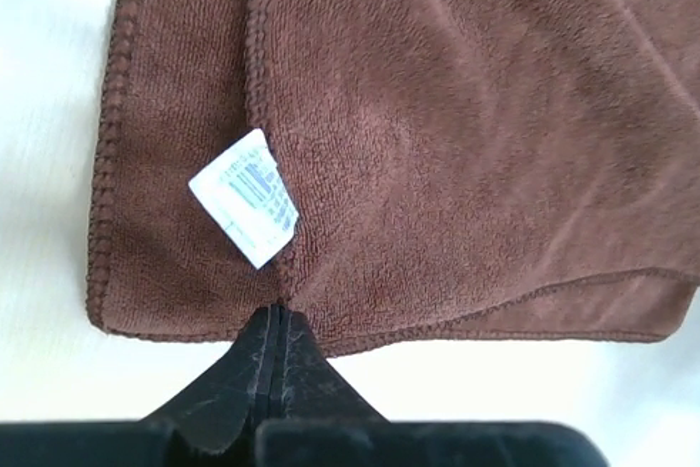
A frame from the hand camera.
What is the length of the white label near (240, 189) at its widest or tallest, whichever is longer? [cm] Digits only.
3.2
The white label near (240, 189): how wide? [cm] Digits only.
2.2
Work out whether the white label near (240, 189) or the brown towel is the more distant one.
brown towel
